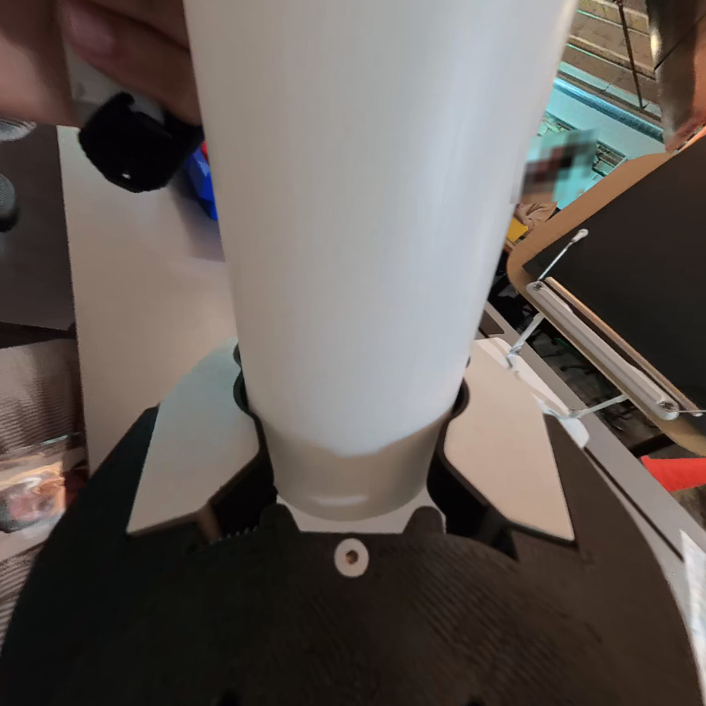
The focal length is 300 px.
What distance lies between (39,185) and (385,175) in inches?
35.13

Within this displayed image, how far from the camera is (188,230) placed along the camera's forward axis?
33.4 cm

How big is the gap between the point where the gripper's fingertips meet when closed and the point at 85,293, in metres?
0.221

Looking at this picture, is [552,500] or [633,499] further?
[633,499]

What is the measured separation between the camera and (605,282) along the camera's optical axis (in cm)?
37.3

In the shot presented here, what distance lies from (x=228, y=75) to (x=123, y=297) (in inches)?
10.02

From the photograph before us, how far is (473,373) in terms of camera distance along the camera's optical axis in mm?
104

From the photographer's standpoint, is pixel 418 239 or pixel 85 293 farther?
pixel 85 293

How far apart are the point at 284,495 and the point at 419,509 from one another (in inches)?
2.08

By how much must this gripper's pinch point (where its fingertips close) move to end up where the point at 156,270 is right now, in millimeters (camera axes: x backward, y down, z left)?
(-127, -69, 181)

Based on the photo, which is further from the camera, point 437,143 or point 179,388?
point 179,388

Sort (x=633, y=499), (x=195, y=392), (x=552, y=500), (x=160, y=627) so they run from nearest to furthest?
(x=160, y=627), (x=552, y=500), (x=195, y=392), (x=633, y=499)

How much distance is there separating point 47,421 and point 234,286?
26.3 cm

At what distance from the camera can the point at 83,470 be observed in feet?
0.625

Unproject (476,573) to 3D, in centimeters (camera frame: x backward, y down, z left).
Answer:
(-4.9, 3.6, -2.0)

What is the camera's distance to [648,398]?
1.076 ft

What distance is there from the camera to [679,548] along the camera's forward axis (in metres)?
0.418

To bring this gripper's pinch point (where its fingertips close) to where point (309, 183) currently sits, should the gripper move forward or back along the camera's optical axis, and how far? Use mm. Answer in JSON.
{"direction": "back", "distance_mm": 97}

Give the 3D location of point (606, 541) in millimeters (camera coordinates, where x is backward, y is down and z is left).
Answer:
(-57, 37, -49)

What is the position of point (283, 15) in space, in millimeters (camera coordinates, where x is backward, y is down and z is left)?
(-40, -45, 9)

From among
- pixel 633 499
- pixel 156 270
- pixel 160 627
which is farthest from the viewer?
pixel 633 499

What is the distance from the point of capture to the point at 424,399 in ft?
0.252

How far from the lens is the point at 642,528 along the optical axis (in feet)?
1.326

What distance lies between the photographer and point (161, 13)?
3.24 inches

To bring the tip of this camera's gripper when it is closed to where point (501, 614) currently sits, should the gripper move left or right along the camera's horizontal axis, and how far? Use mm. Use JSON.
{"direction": "right", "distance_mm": 23}

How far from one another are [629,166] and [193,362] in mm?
576

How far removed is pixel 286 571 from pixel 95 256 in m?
0.311
